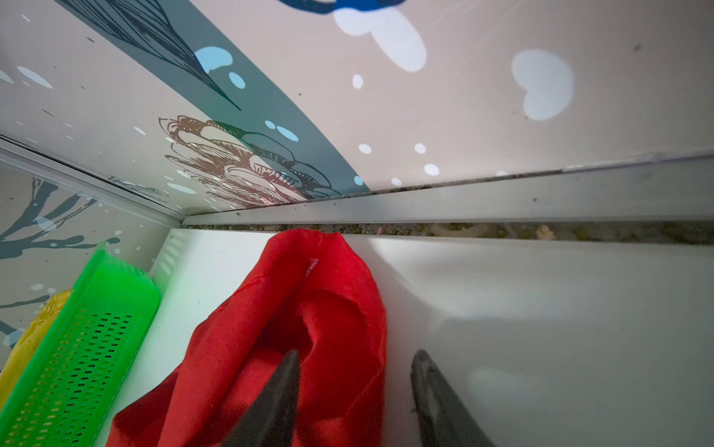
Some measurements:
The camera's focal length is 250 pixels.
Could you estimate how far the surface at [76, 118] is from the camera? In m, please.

0.29

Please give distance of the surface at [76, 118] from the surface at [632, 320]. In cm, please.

47

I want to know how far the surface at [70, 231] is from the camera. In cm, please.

52

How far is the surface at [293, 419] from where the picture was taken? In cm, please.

9

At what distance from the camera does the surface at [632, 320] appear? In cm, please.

7

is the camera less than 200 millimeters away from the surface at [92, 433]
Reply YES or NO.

NO

